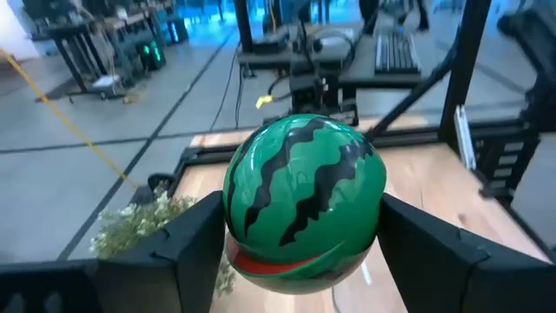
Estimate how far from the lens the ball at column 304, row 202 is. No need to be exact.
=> 85 mm.
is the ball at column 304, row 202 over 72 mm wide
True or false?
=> False.
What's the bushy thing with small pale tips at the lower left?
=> A plant, real or artificial
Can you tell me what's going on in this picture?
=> A dark two-fingered gripper holds a round, watermelon-patterned object above a light wooden table, with a keyboard and other equipment in the background.
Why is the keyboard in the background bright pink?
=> It isn't pink; it's dark.
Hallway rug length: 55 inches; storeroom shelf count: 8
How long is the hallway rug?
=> The hallway rug is 55 inches long.
